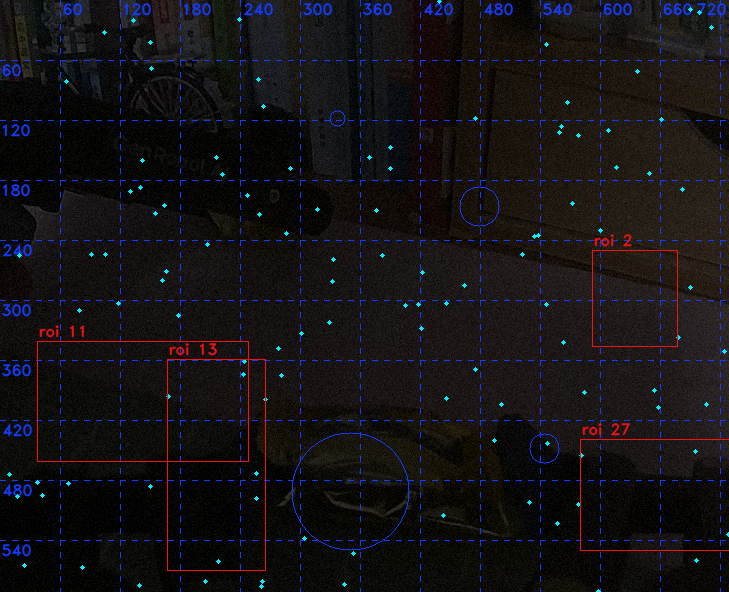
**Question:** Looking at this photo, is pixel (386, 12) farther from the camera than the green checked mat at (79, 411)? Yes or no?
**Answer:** yes

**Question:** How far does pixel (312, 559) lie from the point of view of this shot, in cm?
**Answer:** 13.6 cm

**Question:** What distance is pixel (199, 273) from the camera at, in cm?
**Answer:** 23.8 cm

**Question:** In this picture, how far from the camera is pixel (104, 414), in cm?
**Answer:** 17.5 cm

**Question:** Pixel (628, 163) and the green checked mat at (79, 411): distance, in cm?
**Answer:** 22.6 cm

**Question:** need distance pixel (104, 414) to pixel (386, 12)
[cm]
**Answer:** 21.2 cm

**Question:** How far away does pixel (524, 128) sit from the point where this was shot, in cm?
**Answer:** 23.0 cm

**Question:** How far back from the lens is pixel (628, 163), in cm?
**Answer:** 21.8 cm

